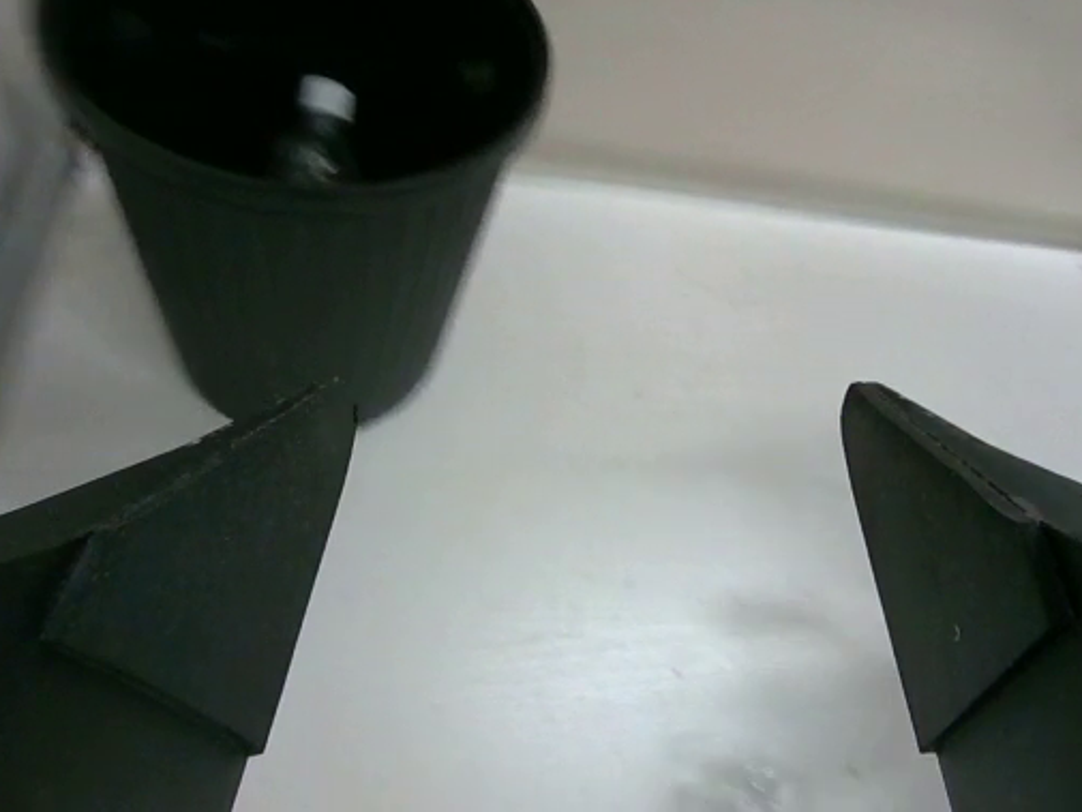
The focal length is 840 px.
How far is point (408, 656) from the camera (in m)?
0.496
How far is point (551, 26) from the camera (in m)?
0.663
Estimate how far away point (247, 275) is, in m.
0.394
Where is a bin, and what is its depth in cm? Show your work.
Pixel: (294, 234)
Endpoints: (126, 219), (544, 25)
Size in the image = √((544 − 126)² + (219 − 25)²) = 461 px
True size ≈ 21.7 cm
Distance = focal length × true size ÷ size in the image = 840 × 21.7 ÷ 461 = 39.5 cm
